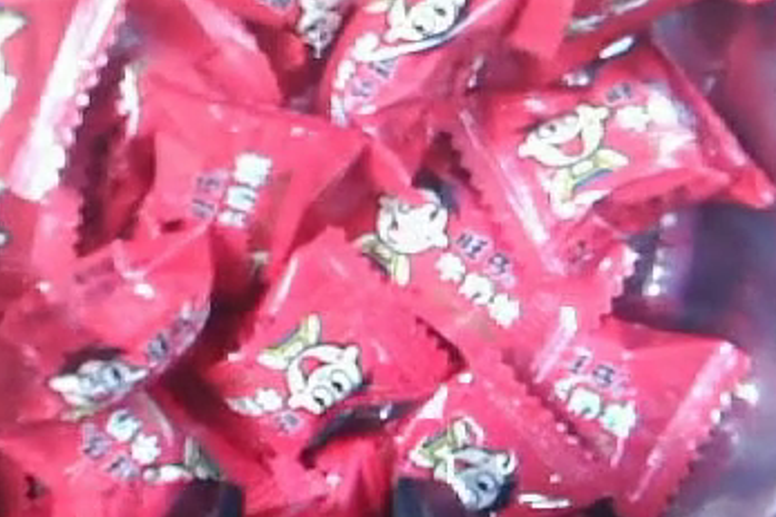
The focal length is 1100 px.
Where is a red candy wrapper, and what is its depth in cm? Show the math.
Position in the image: (642, 390)
Endpoints: (544, 350), (701, 445)
Size in the image = sqrt((701 - 544)^2 + (445 - 350)^2) = 184 px
Physical size ≈ 2.6 cm
Distance = focal length * physical size / size in the image = 1100 * 2.6 / 184 = 15.5 cm
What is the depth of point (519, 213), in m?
0.154
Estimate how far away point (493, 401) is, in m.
0.161
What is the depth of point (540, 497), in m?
0.164
